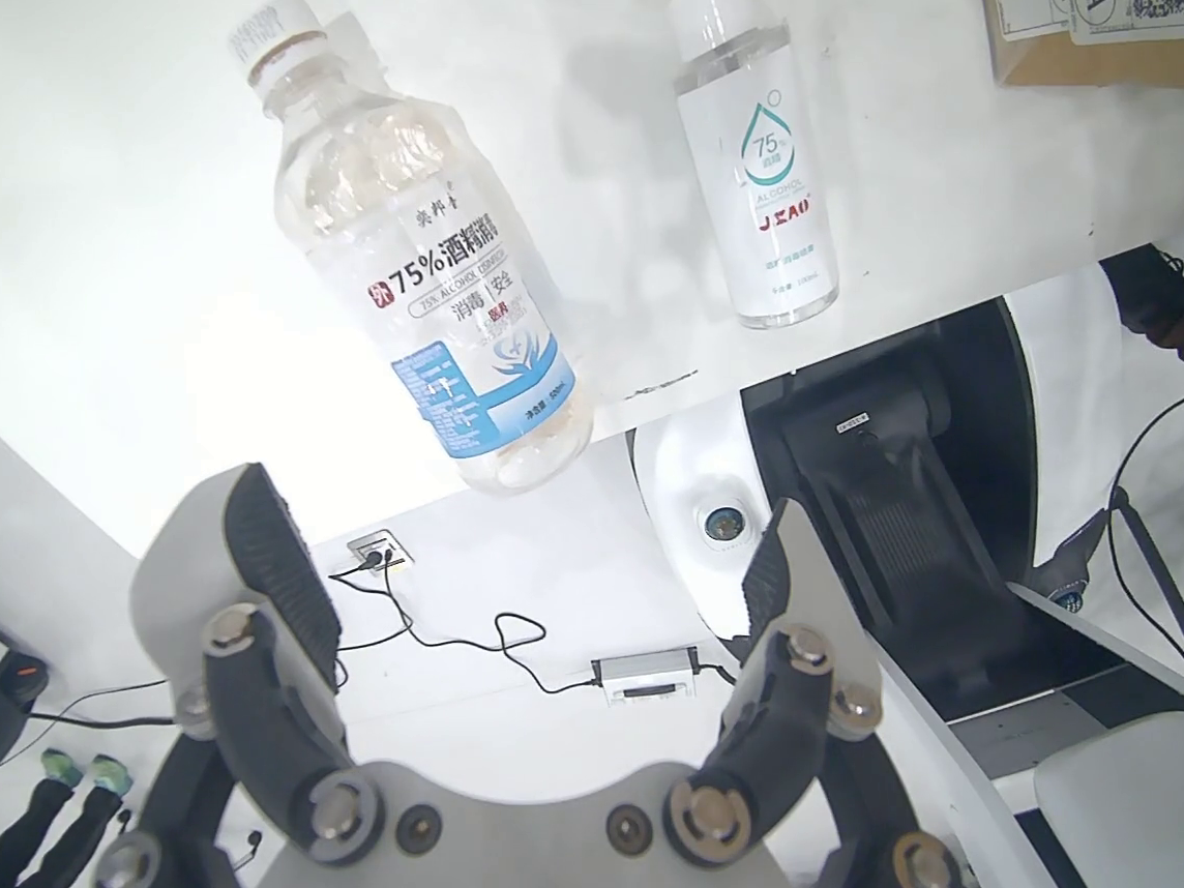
<question>Measure longest side of the large bottle located at x=424, y=283. I need it in cm. Round it. Format: JSON</question>
<answer>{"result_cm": 18}</answer>
<question>What distance separates the large bottle located at x=424, y=283 from the camera in cm? Round it. Format: JSON</question>
<answer>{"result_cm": 16}</answer>
